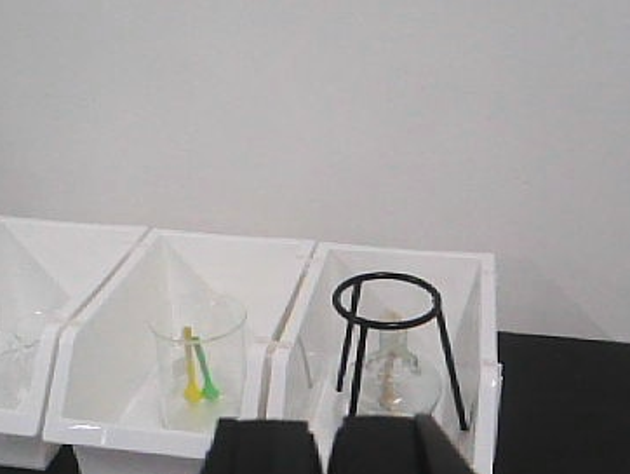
**Question:** what depth is the spot at pixel <341, 27> at
Report lengths in centimetres. Reply in plain English.
**Answer:** Somewhere near 74.5 centimeters.

**Question:** Which is at less depth: the spot at pixel <623, 2> or the spot at pixel <180, 101>? Reply in plain English.
**Answer:** The spot at pixel <623, 2> is in front.

**Question:** For this image, determine the depth of the spot at pixel <202, 279>. Report lengths in centimetres. Reply in plain English.
**Answer:** Roughly 79.6 centimeters from the viewpoint.

**Question:** Q: distance between the spot at pixel <472, 128> and the spot at pixel <423, 145>, in centimetres? Reply in plain English.
**Answer:** Roughly 4.6 centimeters in a straight line.

**Question:** Depth reading at the spot at pixel <564, 434>, in centimetres? Reply in plain English.
**Answer:** It's 69.1 centimeters away.

**Question:** depth of the spot at pixel <472, 128>
Report lengths in centimetres. Reply in plain English.
**Answer:** Approximately 75.8 centimeters.

